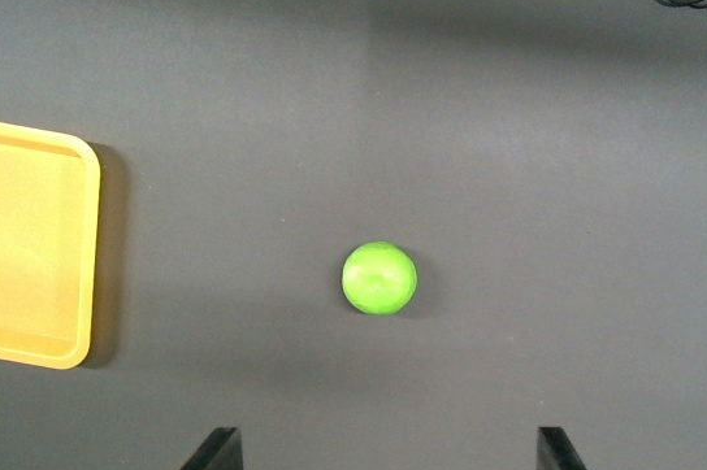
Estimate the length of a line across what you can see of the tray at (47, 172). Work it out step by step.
Actual size ≈ 26.3 cm
Opposite edges: (46, 131), (46, 366)
Size in pixels = 366 - 131 = 235 px
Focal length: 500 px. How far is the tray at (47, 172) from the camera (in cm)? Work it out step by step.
Distance = focal length × actual size / size in pixels = 500 × 26.3 / 235 = 56.0 cm
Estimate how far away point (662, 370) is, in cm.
57.6
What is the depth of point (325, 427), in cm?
60.2
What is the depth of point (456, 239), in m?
0.559
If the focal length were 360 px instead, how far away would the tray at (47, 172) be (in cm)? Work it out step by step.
Distance = focal length × actual size / size in pixels = 360 × 26.3 / 235 = 40.3 cm
